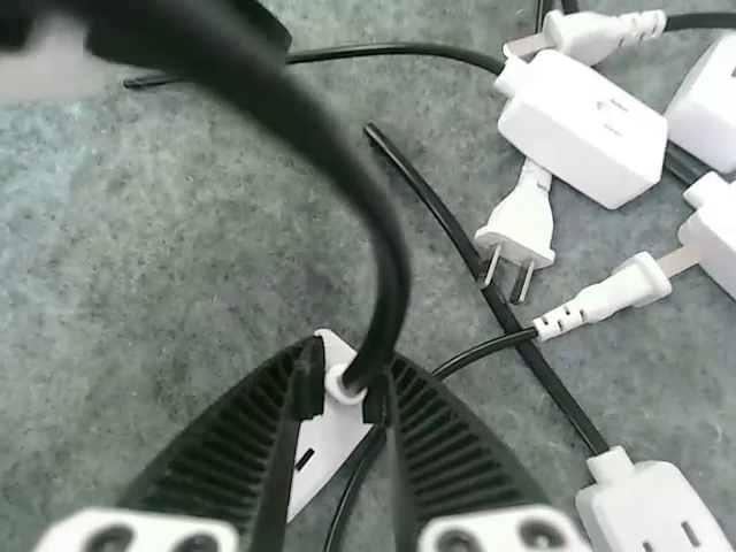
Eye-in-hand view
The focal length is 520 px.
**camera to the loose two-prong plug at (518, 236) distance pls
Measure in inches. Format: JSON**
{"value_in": 6.3}

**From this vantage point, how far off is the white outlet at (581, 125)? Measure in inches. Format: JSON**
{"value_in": 6.0}

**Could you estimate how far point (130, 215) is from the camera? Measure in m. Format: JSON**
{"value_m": 0.171}

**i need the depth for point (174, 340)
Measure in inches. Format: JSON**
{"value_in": 6.4}

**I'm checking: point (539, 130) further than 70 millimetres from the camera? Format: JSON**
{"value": true}

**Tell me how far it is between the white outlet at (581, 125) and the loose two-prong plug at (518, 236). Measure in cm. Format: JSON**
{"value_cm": 3.6}

